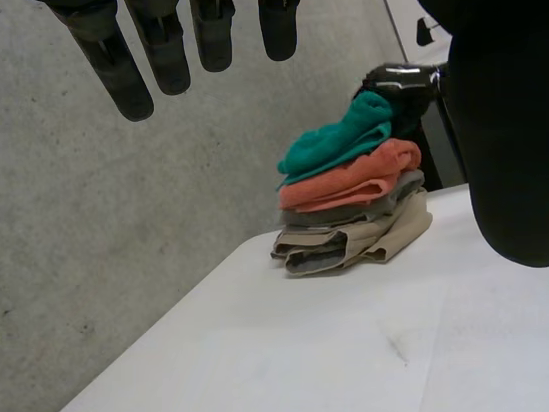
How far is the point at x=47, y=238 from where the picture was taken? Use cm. 64.1 centimeters
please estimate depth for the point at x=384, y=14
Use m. 2.436 meters
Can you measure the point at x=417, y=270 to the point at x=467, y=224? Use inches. 4.6 inches
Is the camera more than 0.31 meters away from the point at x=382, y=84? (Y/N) Y
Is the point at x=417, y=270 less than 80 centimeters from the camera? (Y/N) Y
